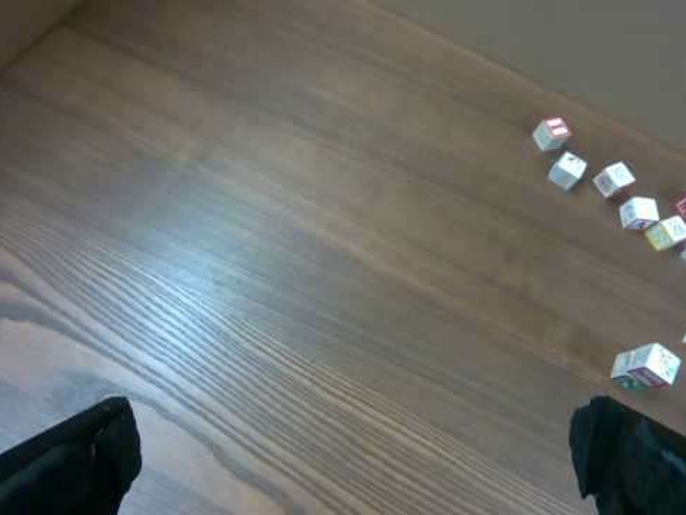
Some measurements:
1. Give the depth of pixel (70, 434) relative to the camera. Measure in inches. A rough figure will do. Don't use digits.
Three inches.
2. is pixel (125, 488) behind pixel (129, 216) depth-wise
Answer yes or no.
No.
3. Determine whether pixel (606, 232) or pixel (356, 488) is closer to the camera.
Pixel (356, 488).
